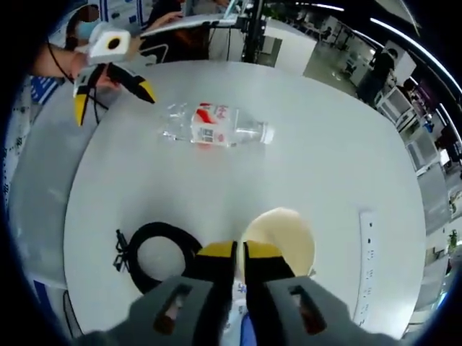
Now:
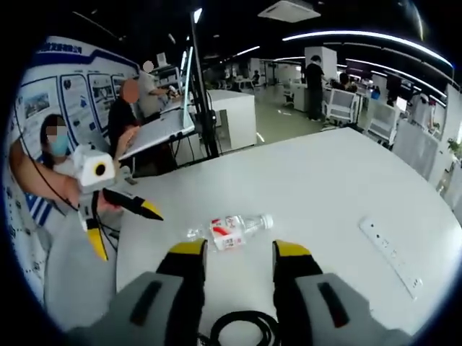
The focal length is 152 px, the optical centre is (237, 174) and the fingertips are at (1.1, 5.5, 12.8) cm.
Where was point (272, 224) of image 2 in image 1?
[271, 140]
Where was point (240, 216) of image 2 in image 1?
[237, 111]
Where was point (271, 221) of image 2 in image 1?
[270, 135]
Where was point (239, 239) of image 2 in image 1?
[221, 136]
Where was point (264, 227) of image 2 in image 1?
[260, 138]
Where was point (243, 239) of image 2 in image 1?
[227, 139]
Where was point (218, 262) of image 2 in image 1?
[182, 154]
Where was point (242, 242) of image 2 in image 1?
[224, 143]
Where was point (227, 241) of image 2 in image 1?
[204, 132]
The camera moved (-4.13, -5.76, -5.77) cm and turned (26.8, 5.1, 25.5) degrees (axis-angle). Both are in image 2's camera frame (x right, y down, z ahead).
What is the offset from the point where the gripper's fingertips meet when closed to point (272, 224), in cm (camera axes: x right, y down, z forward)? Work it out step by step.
Same point in image 1: (271, 140)
Lens distortion: too large to triangulate
Depth ~ 27.9 cm
Right of the camera ~ 6.9 cm
Down from the camera ~ 9.6 cm
Offset = (right, down, depth) - fingertips = (6.9, 9.6, 27.9) - (1.1, 5.5, 12.8) = (5.8, 4.1, 15.1) cm
Between the fingers? no
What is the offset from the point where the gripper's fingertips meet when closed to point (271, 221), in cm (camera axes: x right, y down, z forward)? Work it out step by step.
Same point in image 1: (270, 135)
Lens distortion: too large to triangulate
Depth ~ 27.7 cm
Right of the camera ~ 6.4 cm
Down from the camera ~ 9.0 cm
Offset = (right, down, depth) - fingertips = (6.4, 9.0, 27.7) - (1.1, 5.5, 12.8) = (5.3, 3.5, 14.9) cm
Between the fingers? no
